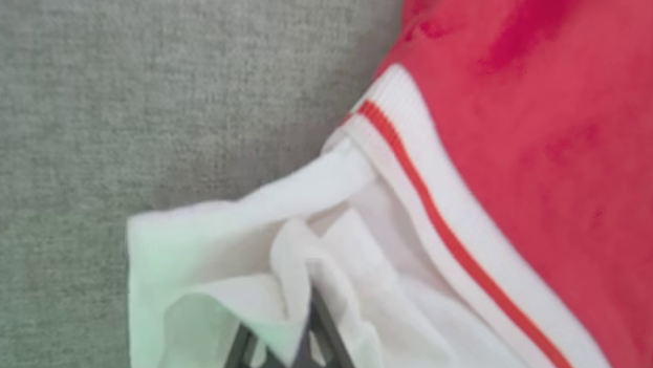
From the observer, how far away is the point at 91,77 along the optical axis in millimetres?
95

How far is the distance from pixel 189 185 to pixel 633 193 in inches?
4.44

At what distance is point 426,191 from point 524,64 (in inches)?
1.46

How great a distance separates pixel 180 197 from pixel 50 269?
2.9 centimetres

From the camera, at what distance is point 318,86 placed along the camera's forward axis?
110 mm

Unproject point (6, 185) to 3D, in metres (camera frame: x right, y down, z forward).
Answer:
(-0.059, 0.000, 0.092)

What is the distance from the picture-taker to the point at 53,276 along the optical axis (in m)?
0.097

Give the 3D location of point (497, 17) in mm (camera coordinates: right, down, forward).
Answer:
(37, -36, 118)

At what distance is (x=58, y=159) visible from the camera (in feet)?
0.309

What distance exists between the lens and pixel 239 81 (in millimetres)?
105

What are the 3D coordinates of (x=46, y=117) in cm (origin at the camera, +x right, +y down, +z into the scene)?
(-5.2, -1.2, 9.3)

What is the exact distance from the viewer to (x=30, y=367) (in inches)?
3.83

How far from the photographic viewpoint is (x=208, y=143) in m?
0.104

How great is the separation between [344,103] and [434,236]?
3.4 cm

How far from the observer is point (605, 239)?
5.26 inches

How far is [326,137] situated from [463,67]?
33mm

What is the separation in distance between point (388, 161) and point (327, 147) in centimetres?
1.3

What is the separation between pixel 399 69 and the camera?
0.110 metres
